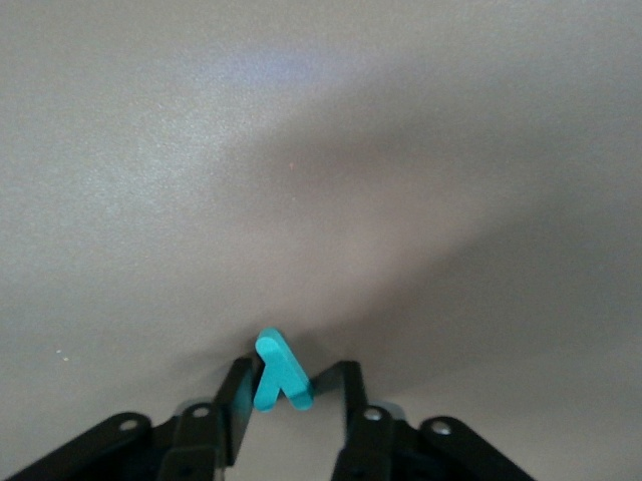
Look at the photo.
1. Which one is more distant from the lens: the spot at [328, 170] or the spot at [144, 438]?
The spot at [328, 170]
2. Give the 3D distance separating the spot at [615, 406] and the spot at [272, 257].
152 mm
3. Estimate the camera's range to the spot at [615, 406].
158 mm
